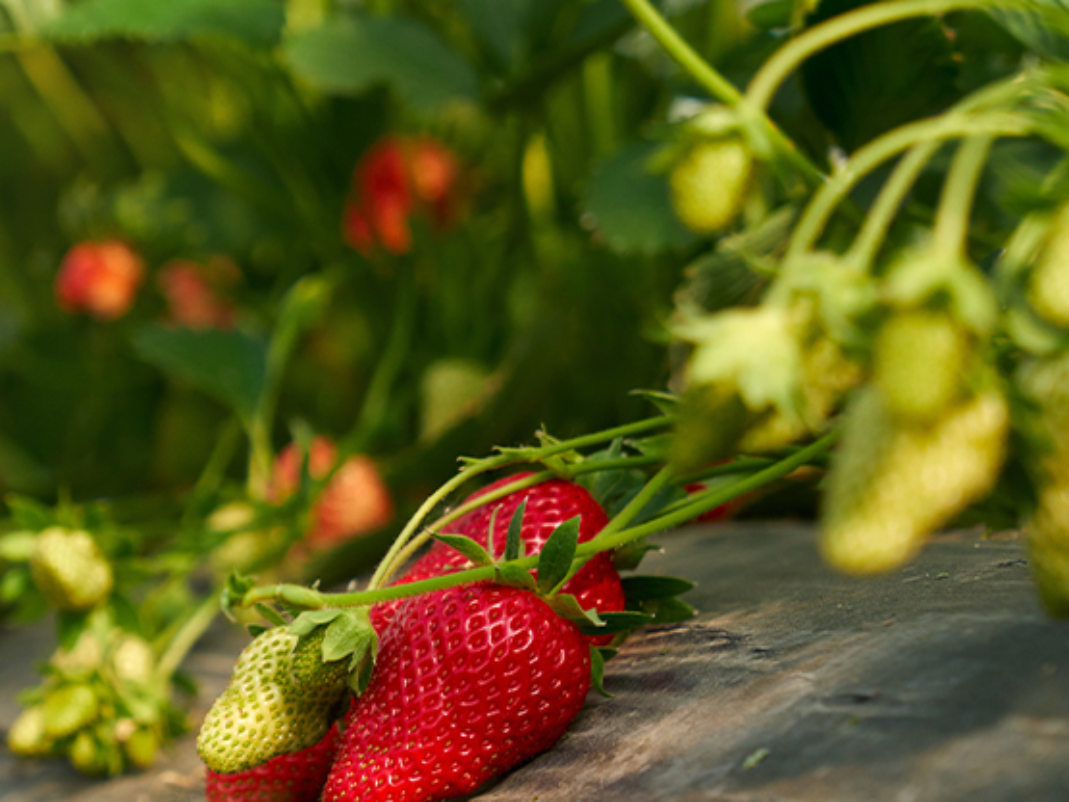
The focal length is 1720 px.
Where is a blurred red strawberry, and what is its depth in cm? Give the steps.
Location: (338, 498)
Edge pixels: (276, 455), (384, 523)
Apparent size = √((384 − 276)² + (523 − 455)²) = 128 px
Physical size ≈ 2.8 cm
Distance = focal length × physical size / apparent size = 1720 × 2.8 / 128 = 37.6 cm
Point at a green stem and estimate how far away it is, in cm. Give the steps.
Location: (530, 563)
Edge pixels: (247, 604), (831, 442)
Apparent size = √((831 − 247)² + (604 − 442)²) = 606 px
Physical size ≈ 8.6 cm
Distance = focal length × physical size / apparent size = 1720 × 8.6 / 606 = 24.4 cm
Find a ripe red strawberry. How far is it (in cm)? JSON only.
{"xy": [457, 700], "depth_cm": 24.7}
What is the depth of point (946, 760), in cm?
20.6
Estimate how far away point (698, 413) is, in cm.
19.8
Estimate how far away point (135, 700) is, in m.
0.324
